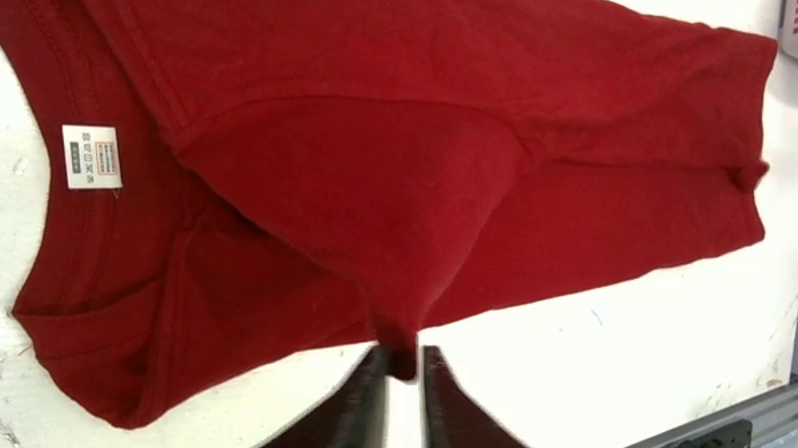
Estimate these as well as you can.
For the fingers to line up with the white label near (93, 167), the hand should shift fourteen centimetres left.
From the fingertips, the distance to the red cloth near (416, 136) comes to seventeen centimetres.
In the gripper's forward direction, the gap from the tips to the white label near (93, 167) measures ten centimetres.
